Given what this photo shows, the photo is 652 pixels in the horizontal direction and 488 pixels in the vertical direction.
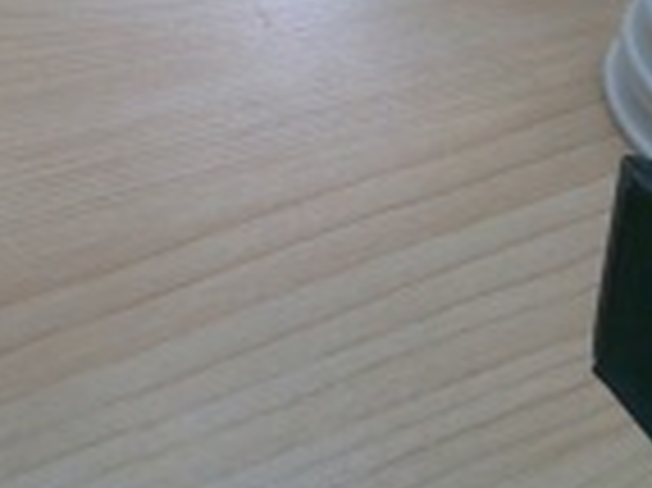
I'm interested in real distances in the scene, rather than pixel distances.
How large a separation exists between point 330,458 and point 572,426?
0.048 meters

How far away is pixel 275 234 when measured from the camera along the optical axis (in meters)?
0.225

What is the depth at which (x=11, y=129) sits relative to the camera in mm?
235

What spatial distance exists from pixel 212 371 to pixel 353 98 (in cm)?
9.3

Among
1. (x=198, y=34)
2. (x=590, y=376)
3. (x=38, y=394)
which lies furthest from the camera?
(x=198, y=34)

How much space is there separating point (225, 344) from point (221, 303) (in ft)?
0.034

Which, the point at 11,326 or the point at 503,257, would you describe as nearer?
the point at 11,326

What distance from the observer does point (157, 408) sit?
19.1cm

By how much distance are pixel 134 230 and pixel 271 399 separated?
5.1cm

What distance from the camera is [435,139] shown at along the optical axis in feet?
0.832

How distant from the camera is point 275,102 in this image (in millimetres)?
254

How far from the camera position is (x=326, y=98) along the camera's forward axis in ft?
0.848

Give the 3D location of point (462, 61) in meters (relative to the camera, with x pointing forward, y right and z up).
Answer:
(0.275, 0.036, 0.050)

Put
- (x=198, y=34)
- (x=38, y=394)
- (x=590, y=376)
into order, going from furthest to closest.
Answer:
(x=198, y=34), (x=590, y=376), (x=38, y=394)

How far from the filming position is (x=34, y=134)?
0.234 metres

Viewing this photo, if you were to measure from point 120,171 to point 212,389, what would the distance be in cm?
6.3

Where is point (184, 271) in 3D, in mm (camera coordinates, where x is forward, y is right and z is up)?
(214, -31, -6)

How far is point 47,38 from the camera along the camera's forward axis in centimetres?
25.9

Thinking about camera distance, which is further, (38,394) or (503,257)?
(503,257)

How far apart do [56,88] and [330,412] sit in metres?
0.111

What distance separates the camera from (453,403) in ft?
0.669

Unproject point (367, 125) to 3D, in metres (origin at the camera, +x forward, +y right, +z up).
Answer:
(0.253, 0.009, 0.030)
